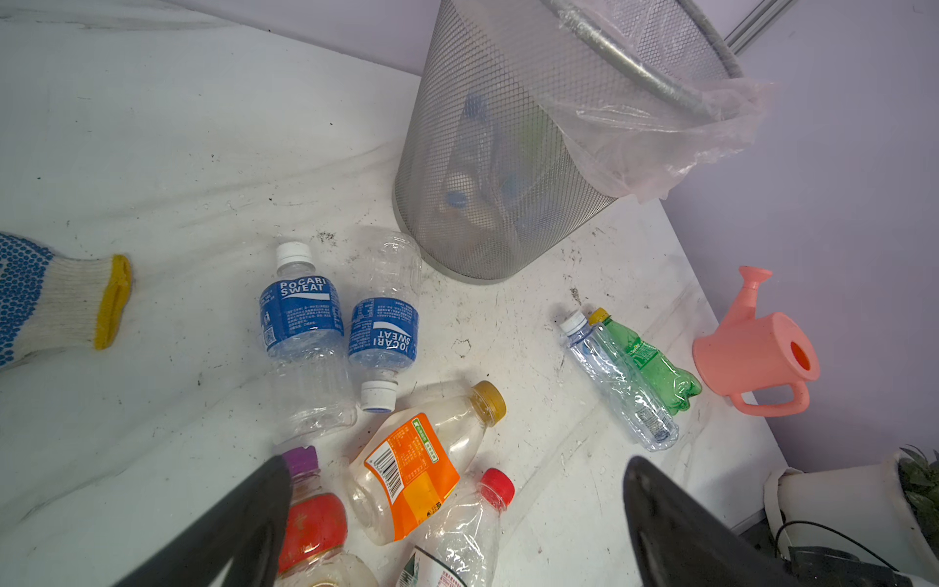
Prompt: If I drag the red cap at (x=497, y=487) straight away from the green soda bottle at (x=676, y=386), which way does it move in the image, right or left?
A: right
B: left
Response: B

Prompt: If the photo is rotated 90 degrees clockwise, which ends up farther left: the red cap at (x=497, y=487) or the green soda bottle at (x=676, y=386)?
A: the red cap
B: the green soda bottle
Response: A

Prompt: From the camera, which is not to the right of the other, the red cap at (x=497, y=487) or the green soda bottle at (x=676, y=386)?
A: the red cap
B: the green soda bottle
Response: A

